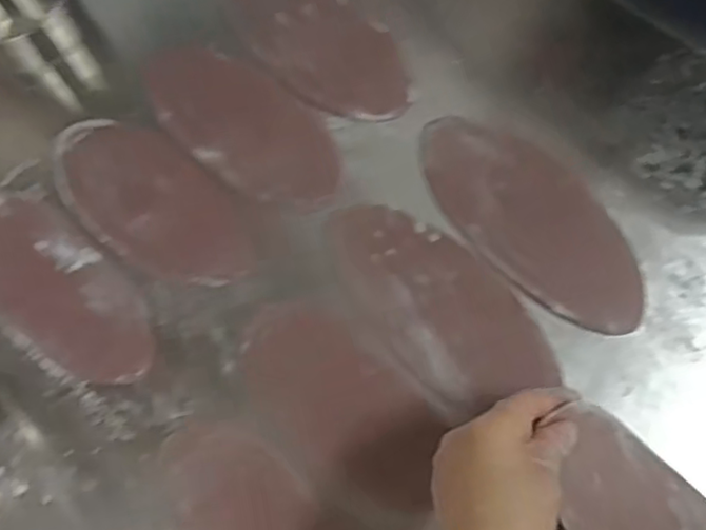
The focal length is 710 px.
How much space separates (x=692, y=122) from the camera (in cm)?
56.4

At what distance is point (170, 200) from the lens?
536 mm

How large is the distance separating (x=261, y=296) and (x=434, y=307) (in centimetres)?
12.7

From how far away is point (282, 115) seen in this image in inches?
21.91

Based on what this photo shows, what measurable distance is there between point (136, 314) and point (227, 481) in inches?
5.36

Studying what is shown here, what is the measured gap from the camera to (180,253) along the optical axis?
530mm

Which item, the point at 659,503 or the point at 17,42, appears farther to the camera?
the point at 17,42

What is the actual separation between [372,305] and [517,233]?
0.398 ft

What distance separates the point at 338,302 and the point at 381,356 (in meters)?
0.050

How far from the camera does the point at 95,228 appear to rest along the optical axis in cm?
53.1

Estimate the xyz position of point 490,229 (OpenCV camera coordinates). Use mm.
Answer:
(102, -27, 530)

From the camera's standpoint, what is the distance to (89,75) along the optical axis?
24.58 inches

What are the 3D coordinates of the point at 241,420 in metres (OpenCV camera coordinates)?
(-0.077, 0.109, 0.495)

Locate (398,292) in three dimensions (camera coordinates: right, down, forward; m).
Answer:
(0.034, 0.020, 0.522)

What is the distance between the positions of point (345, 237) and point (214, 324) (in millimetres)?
115

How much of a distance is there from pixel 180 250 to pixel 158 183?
0.054m

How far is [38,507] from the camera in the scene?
479mm

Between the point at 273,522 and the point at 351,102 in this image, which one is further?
the point at 351,102

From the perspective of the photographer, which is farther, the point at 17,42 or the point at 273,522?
the point at 17,42

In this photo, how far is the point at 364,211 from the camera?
1.763ft

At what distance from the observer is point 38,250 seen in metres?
0.521
